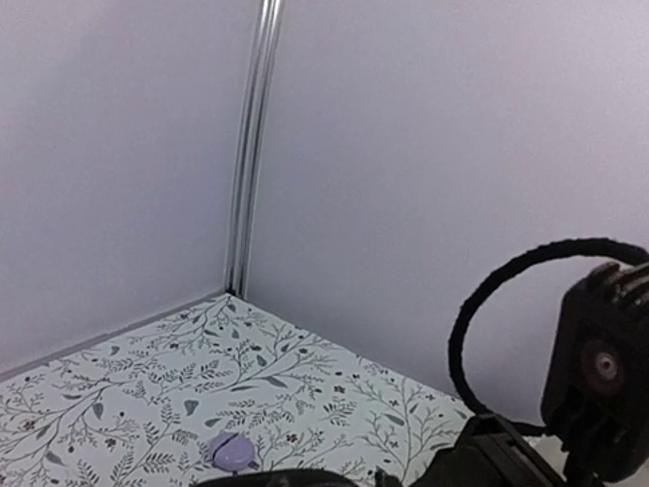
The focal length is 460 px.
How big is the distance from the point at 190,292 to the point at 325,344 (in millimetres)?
271

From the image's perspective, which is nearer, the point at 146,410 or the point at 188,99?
the point at 146,410

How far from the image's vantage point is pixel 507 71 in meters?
0.57

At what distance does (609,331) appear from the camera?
89 millimetres

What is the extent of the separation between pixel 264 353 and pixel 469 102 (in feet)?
1.58

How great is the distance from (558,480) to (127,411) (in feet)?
1.66

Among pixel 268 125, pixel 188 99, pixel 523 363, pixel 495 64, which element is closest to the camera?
pixel 495 64

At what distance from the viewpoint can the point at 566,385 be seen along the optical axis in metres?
0.10

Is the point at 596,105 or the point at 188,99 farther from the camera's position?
the point at 188,99

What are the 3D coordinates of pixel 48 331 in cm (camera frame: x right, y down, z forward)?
(-39.9, 12.3, 57.1)

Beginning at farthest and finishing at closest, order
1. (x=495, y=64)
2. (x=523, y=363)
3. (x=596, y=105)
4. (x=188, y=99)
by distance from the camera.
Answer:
1. (x=188, y=99)
2. (x=523, y=363)
3. (x=495, y=64)
4. (x=596, y=105)

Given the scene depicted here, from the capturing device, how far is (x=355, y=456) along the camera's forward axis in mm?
494

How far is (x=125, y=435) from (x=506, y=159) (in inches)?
23.86

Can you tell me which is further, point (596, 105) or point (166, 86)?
point (166, 86)

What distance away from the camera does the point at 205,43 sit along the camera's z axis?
67.5cm

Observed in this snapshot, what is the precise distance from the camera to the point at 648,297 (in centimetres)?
8.3

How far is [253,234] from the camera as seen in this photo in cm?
88.0

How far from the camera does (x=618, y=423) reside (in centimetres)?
8.8

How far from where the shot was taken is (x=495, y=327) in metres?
0.65

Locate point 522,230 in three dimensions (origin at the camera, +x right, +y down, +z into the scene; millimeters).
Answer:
(278, -20, 603)

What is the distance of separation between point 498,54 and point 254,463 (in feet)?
2.02

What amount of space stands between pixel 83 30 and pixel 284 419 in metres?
0.56

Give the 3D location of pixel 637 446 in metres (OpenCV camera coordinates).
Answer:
(0.074, 0.047, 0.083)
